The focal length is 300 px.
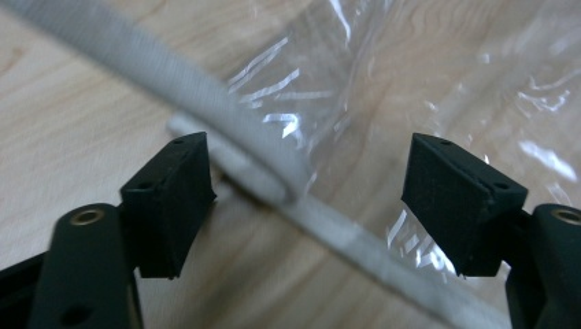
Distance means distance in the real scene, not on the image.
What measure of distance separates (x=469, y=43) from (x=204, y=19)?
13.9 cm

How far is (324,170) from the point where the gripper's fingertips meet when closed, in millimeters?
13

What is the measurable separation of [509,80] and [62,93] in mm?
204

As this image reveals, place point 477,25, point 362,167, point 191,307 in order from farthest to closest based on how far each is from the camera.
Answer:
1. point 477,25
2. point 362,167
3. point 191,307

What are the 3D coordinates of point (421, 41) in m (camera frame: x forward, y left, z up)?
(0.155, -0.068, 0.064)

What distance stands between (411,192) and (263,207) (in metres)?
0.050

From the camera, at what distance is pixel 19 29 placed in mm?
127

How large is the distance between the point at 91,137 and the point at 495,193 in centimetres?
12.7

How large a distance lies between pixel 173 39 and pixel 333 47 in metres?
0.075

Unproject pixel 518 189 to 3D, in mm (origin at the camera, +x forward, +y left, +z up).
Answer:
(64, -49, -5)

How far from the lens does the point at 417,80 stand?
0.466 ft

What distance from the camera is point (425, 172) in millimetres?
88

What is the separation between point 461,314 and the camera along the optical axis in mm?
98

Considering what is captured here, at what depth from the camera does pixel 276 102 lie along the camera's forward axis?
12.6cm

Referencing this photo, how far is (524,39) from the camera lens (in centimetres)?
16.6

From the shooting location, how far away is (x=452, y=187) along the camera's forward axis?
3.00 inches

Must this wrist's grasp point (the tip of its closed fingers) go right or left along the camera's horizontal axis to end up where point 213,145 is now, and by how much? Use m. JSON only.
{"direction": "left", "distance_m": 0.032}

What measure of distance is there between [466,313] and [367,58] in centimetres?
11.4

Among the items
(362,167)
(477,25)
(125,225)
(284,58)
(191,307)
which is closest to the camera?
(125,225)

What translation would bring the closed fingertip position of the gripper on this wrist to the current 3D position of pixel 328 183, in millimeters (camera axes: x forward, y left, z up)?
(5, -9, -12)

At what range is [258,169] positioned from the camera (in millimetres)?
103

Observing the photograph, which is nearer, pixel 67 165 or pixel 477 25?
pixel 67 165

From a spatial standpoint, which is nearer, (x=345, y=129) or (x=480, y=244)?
(x=480, y=244)

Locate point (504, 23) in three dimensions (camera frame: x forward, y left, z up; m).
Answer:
(0.170, -0.124, 0.081)

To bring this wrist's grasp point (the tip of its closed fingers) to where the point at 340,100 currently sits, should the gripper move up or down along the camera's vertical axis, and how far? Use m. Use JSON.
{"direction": "up", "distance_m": 0.024}

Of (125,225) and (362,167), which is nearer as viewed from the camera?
(125,225)

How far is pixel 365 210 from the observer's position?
11.0cm
